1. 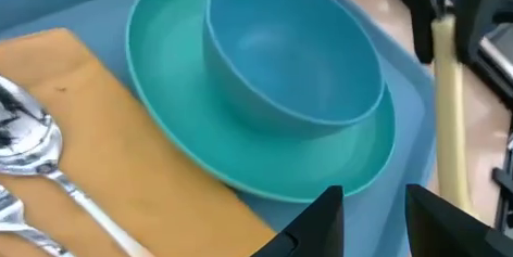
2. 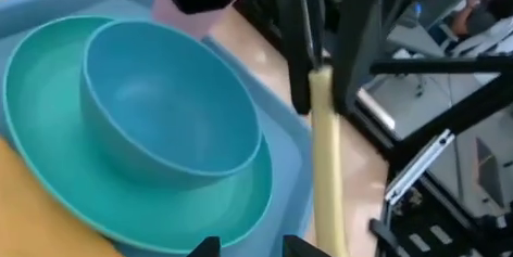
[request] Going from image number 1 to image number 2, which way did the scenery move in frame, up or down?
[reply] down
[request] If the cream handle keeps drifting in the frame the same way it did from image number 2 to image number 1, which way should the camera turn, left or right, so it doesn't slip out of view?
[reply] right
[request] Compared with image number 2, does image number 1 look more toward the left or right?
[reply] left
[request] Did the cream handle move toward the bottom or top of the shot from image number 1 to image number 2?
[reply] bottom
